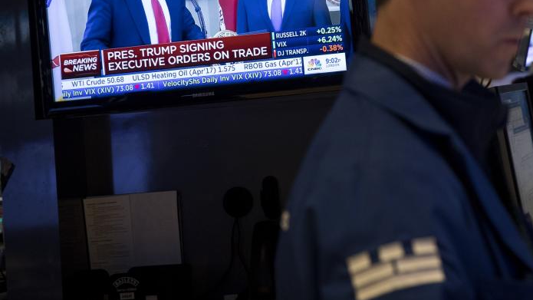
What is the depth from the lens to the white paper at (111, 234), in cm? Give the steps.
Opposite edges: (105, 196), (113, 273)
Real span parallel to the image plane ≈ 24.3 cm
Apparent span = √((113 - 105)² + (273 - 196)²) = 77 px
Focal length ≈ 810 px
Depth = focal length · real span / apparent span = 810 · 24.3 / 77 = 255.6 cm
